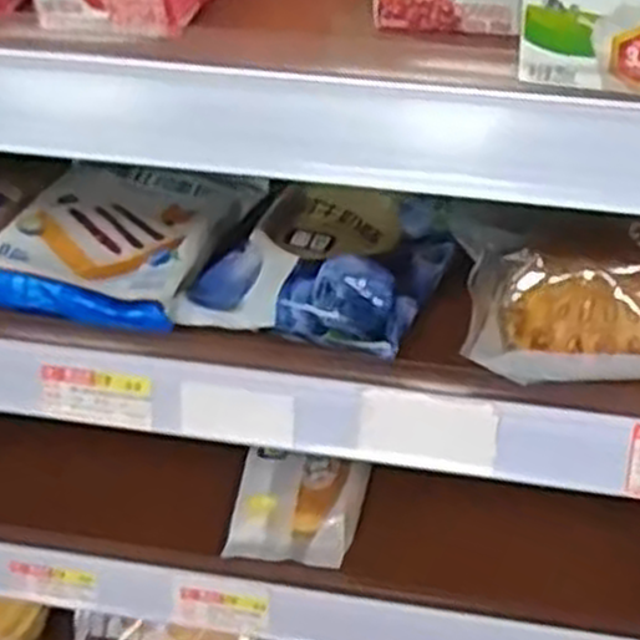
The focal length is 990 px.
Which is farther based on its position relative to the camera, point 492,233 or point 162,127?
point 492,233

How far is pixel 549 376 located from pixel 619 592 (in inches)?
9.11

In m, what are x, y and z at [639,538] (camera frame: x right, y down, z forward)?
(0.219, 0.150, 0.650)

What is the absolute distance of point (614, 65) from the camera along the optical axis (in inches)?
15.07

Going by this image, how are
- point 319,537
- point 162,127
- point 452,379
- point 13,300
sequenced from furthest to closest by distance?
point 319,537
point 13,300
point 452,379
point 162,127

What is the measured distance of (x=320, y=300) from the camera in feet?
1.712

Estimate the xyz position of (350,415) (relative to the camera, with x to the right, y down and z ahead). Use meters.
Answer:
(0.017, 0.051, 0.523)

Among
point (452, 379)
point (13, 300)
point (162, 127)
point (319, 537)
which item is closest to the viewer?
point (162, 127)

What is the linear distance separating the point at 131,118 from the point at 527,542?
397mm

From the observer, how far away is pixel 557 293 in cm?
50.0

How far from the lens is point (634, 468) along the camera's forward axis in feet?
1.600

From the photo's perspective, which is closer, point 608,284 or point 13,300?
point 608,284

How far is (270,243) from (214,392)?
87 millimetres

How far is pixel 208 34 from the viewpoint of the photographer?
46.9 centimetres

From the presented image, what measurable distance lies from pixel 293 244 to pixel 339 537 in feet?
0.714

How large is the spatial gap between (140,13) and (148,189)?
180mm

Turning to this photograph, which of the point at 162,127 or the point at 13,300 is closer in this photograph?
the point at 162,127

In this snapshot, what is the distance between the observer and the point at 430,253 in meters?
0.560

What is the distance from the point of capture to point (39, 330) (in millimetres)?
565

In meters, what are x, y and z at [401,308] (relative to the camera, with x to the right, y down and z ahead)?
(0.045, -0.006, 0.532)

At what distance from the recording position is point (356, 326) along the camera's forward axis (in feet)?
1.686

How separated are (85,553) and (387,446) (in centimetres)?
29.6

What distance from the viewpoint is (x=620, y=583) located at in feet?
2.124
